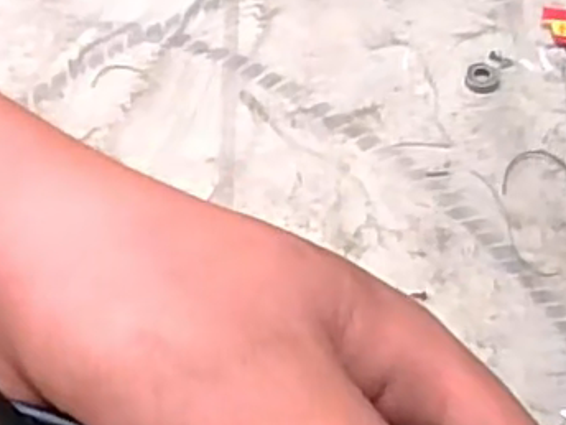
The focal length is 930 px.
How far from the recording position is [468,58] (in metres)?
1.003

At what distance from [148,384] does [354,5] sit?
3.105ft

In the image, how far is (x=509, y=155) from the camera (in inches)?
36.49

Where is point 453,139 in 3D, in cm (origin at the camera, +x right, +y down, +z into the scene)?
(17.4, -7.4, 94.9)

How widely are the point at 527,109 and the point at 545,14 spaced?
0.449 ft

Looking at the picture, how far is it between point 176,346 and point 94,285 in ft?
0.068

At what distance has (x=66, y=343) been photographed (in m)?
0.166

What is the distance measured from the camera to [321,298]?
17.7 centimetres

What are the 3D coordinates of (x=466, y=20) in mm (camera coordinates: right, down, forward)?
(203, -210, 1038)

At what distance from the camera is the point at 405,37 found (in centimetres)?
103.3

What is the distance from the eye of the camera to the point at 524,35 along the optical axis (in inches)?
40.13

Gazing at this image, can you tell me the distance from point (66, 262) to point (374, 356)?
6.2cm

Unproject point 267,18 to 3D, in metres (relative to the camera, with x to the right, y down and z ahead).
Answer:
(-0.017, -0.216, 1.071)

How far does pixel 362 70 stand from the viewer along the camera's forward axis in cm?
101.5

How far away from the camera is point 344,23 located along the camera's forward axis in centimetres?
105.0

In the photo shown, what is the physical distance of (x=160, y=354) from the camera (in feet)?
0.517
